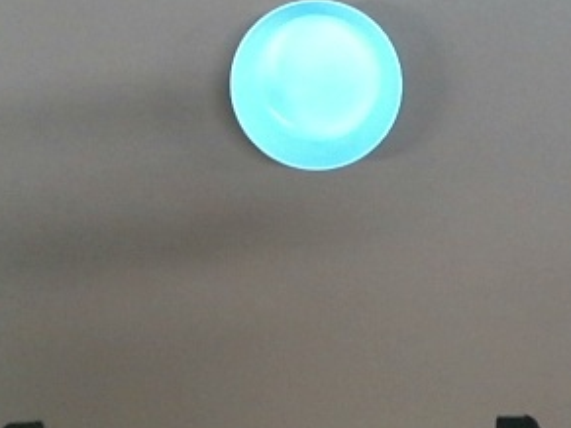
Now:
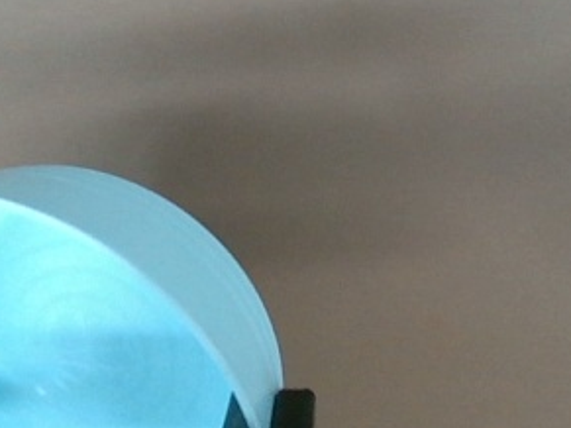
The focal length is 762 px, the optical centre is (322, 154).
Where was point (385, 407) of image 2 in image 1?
[305, 229]
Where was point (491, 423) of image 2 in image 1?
[377, 238]
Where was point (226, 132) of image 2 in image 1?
[203, 28]
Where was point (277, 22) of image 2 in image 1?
out of view
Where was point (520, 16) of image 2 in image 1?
out of view
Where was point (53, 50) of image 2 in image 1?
out of view
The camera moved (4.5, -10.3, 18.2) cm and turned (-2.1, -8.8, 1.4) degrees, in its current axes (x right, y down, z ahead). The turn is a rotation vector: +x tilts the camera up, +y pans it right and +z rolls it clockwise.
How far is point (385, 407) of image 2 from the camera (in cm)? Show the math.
Match in image 1: (305, 229)
Lens distortion: small
Corrected for the turn = (305, 229) rotated by (2.1, 8.8, -1.4) degrees = (424, 200)
Shift in y = 200 - 407 = -207 px
Pixels from centre = 200 - 154 = 46 px
Depth = (focal length * move down - pixels from centre * move ahead) / shift = (762 * (-10.3) - 46 * 18.2) / (-207) = (-7848.6 - 837.2) / (-207) = -8685.8 / (-207) = 42.0 cm
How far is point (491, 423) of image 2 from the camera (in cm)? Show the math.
Match in image 1: (377, 238)
Lens distortion: small
Corrected for the turn = (377, 238) rotated by (2.1, 8.8, -1.4) degrees = (498, 209)
Shift in y = 209 - 423 = -214 px
Pixels from centre = 209 - 154 = 55 px
Depth = (focal length * move down - pixels from centre * move ahead) / shift = (762 * (-10.3) - 55 * 18.2) / (-214) = (-7848.6 - 1001) / (-214) = -8849.6 / (-214) = 41.4 cm
